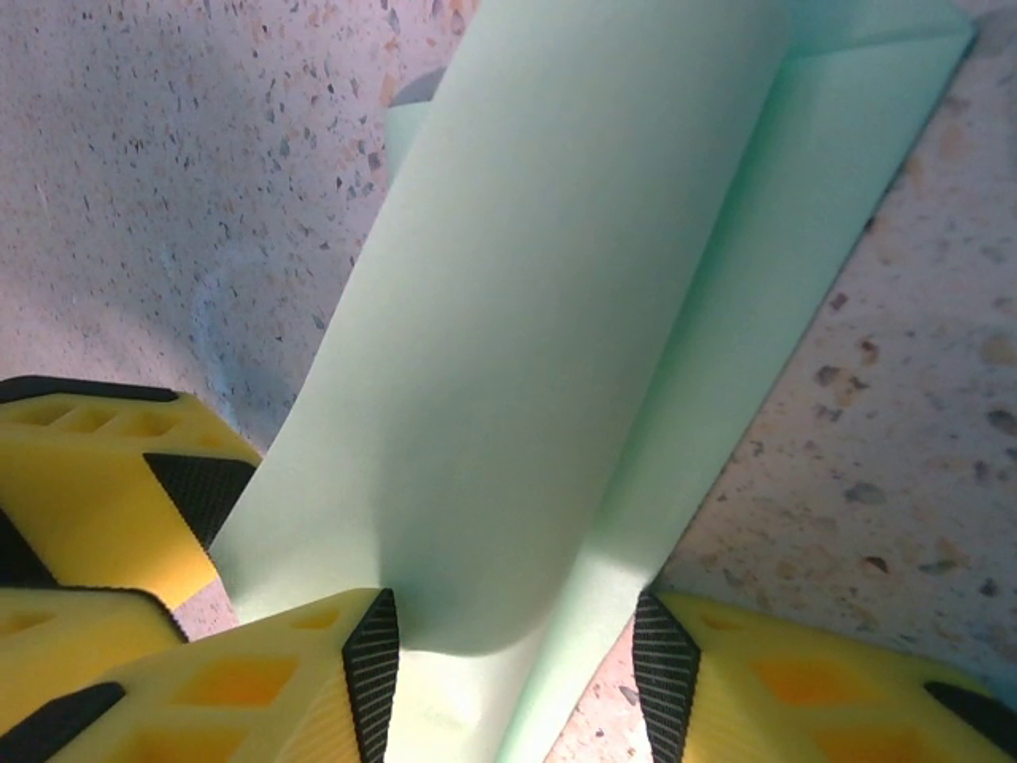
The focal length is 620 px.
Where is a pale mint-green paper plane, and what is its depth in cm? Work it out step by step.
Pixel: (506, 437)
Edges: (380, 213), (744, 427)
Size in the image = √((744 − 380)² + (427 − 213)²) = 422 px
Real size ≈ 5.5 cm
Distance from the camera = focal length × real size ÷ size in the image = 620 × 5.5 ÷ 422 = 8.1 cm
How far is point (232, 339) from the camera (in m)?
0.17
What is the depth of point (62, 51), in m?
0.19
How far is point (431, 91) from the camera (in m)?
0.09
